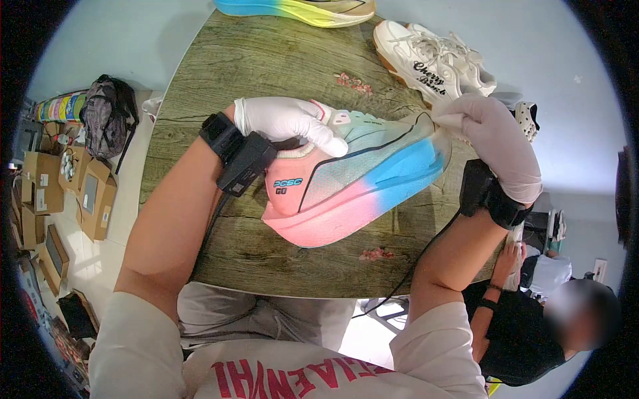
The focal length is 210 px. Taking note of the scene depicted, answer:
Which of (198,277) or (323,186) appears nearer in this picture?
(323,186)

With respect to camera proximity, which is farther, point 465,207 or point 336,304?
point 336,304

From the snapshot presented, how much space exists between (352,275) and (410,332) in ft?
0.441

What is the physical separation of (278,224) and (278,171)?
0.059m

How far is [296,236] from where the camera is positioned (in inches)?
8.58

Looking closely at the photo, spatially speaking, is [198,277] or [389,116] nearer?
[198,277]

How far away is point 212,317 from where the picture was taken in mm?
336

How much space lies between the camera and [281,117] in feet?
0.629

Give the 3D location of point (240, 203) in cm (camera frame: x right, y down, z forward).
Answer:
(-10.7, 0.9, 26.5)

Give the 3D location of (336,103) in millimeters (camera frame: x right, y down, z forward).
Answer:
(26, -145, 295)

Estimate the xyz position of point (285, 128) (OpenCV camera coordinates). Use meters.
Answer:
(-0.034, -0.068, 0.195)

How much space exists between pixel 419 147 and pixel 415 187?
0.047 meters

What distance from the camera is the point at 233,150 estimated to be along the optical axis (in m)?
0.202

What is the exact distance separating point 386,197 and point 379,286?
192 mm

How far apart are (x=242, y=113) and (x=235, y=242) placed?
171mm

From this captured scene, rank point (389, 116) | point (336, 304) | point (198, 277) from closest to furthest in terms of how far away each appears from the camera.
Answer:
point (198, 277)
point (389, 116)
point (336, 304)

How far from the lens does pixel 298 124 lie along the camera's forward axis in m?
0.192

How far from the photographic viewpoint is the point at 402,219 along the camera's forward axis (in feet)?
1.089

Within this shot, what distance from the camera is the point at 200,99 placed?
0.240 meters

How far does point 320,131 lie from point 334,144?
0.019m

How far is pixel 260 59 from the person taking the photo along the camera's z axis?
0.260 m

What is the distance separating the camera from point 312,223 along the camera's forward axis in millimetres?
214

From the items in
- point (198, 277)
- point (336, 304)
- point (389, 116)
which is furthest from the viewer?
point (336, 304)
